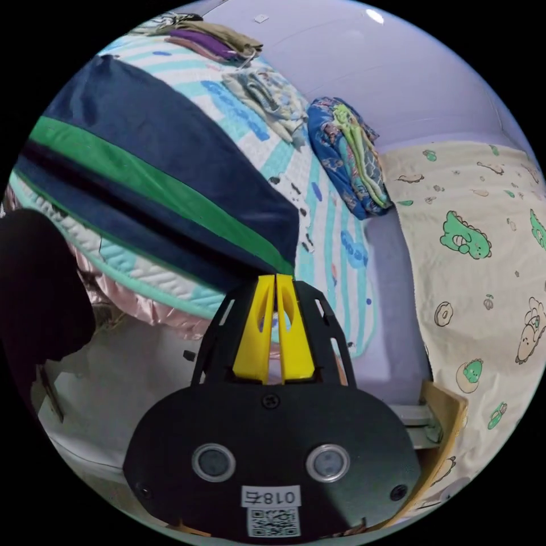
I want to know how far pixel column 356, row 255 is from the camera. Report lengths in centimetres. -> 78.1 centimetres
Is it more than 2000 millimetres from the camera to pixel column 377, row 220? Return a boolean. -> False
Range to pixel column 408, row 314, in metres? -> 0.590 metres
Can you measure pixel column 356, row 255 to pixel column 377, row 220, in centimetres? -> 39.9 centimetres
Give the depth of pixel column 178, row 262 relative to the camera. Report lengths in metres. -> 0.185 metres
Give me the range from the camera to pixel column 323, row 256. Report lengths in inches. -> 20.4 inches
